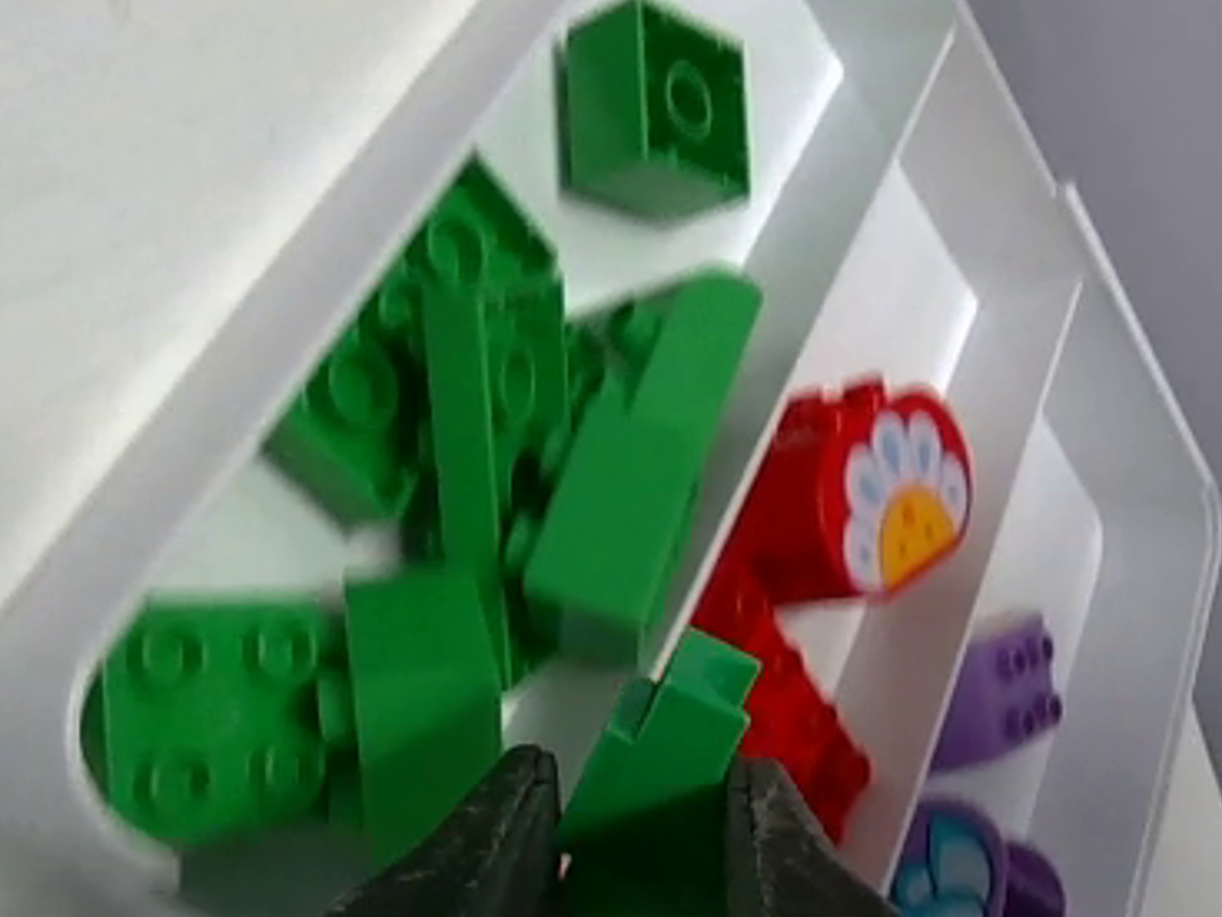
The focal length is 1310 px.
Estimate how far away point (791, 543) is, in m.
0.261
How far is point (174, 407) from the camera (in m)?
0.186
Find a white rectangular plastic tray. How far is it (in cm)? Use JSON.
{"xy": [911, 244], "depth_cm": 34.9}
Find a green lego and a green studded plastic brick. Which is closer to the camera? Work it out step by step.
Green lego: at (420, 626), depth ≈ 18.4 cm
Green studded plastic brick: at (645, 84), depth ≈ 24.6 cm
Comparison: 18.4 < 24.6
Closer to the camera: green lego
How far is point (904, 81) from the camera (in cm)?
31.2
